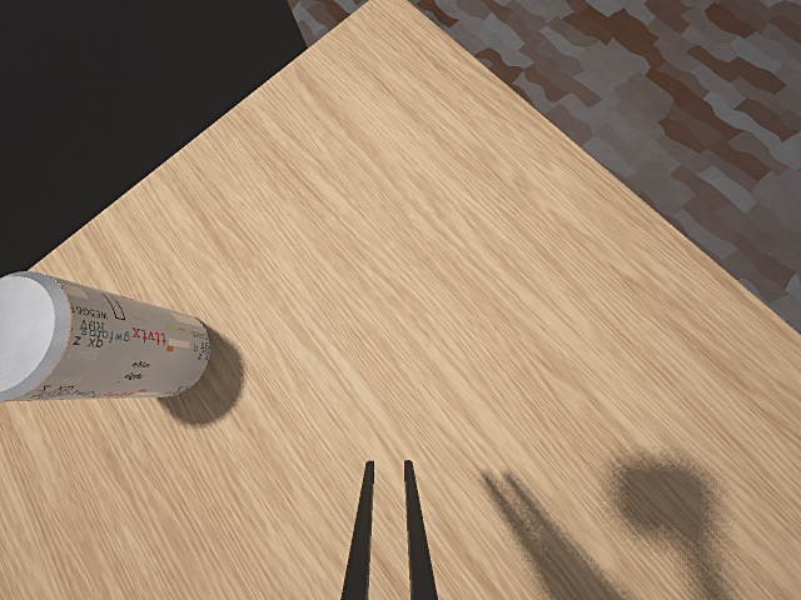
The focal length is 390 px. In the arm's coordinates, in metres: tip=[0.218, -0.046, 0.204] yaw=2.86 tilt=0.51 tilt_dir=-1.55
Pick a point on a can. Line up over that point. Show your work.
Can: pixel (91, 343)
Spot straight below the gripper: (421, 429)
Gap right in the picture: about -0.163 m
Gap up in the picture: about 0.051 m
Picture right, in the arm's axes = (cos(yaw), sin(yaw)) = (cos(2.86), sin(2.86)) = (-0.961, 0.278)
Picture up, in the arm's axes = (-sin(yaw), cos(yaw)) = (-0.278, -0.961)
Move = gap right * picture right + gap up * picture up = -0.163 * (-0.961, 0.278) + 0.051 * (-0.278, -0.961) = (0.142, -0.094) m
New position = tip + move = (0.218, -0.046) + (0.142, -0.094) = (0.360, -0.140) m
Length of the move = sqrt(0.142^2 + (-0.094)^2) = 0.170 m
Lined up already (within 0.02 m)? 0.170 >= 0.02, so no
